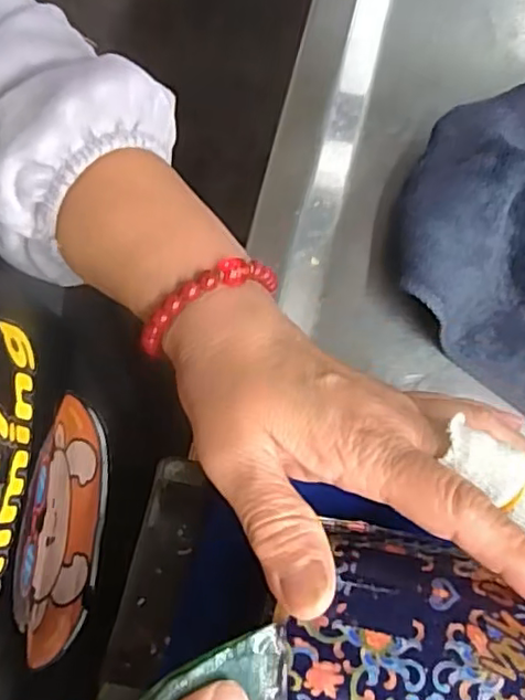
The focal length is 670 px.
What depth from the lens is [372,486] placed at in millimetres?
213

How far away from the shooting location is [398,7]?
0.715 metres

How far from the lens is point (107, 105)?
10.45 inches

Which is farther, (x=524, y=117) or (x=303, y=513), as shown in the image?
(x=524, y=117)

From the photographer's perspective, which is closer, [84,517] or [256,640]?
[256,640]

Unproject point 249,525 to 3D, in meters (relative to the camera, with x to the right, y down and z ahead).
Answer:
(-0.004, 0.056, 0.210)

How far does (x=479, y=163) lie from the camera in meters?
0.324

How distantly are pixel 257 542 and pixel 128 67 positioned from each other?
191mm

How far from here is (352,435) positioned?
0.216 m

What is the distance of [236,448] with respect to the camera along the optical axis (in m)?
0.215

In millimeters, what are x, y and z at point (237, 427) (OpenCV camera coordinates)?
(-8, 26, 217)

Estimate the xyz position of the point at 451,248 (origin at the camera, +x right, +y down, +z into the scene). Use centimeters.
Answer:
(9.1, -4.7, 31.9)

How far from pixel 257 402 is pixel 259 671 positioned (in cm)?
8.3

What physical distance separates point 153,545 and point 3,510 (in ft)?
0.285

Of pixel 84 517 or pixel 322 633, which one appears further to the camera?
pixel 84 517

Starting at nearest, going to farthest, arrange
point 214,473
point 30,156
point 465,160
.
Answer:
point 214,473 < point 30,156 < point 465,160

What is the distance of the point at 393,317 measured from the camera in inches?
13.75

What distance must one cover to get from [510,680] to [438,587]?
3.2 centimetres

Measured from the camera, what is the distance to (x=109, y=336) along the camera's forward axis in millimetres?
377

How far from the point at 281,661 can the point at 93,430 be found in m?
0.180

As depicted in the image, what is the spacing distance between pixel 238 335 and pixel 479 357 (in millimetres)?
161

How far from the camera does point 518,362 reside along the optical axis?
1.114 ft

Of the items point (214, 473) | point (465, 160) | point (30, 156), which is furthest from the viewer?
point (465, 160)
